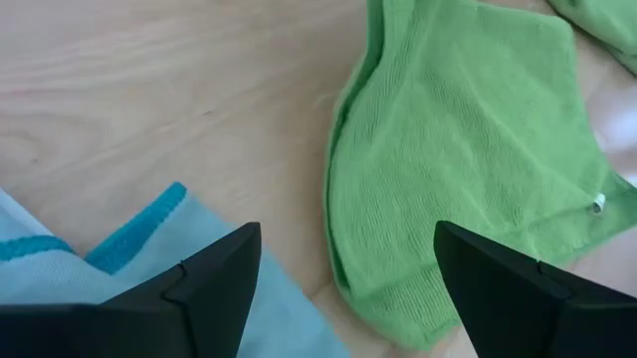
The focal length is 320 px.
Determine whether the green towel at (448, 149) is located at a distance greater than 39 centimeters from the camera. No.
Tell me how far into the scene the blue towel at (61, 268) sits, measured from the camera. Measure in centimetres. 9.3 centimeters.
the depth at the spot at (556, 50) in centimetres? 25.0 centimeters.
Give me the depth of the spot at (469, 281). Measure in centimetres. 8.7 centimeters.
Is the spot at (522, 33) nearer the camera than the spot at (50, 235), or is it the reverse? The spot at (50, 235).
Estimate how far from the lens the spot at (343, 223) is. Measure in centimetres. 15.6 centimeters.
